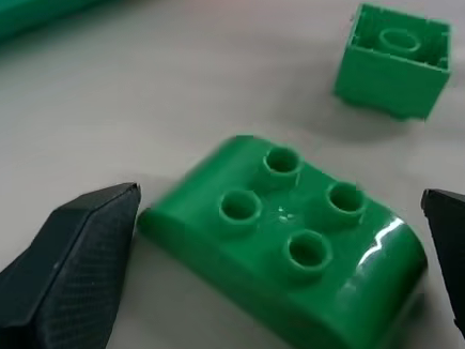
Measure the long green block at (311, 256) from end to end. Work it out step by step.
Real span ≈ 5.7 cm
Endpoints: (193, 169), (400, 321)
Apparent span = √((400 − 193)² + (321 − 169)²) = 257 px
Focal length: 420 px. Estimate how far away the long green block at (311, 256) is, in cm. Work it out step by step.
Distance from the camera = focal length × real span / apparent span = 420 × 5.7 / 257 = 9.3 cm
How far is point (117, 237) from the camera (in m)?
0.090
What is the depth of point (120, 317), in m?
0.092
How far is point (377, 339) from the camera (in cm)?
8.0
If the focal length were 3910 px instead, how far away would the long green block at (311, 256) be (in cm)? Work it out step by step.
Distance from the camera = focal length × real span / apparent span = 3910 × 5.7 / 257 = 86.7 cm
